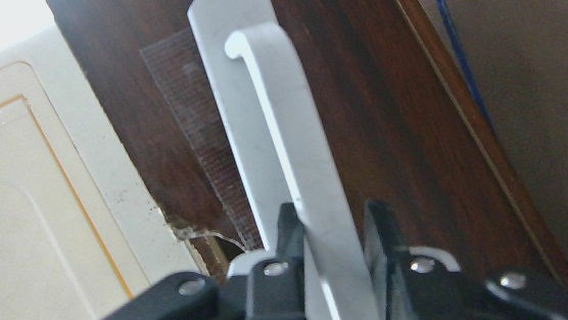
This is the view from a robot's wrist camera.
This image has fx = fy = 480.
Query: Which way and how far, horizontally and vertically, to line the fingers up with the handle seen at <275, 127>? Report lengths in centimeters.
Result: left by 1.9 / up by 3.6
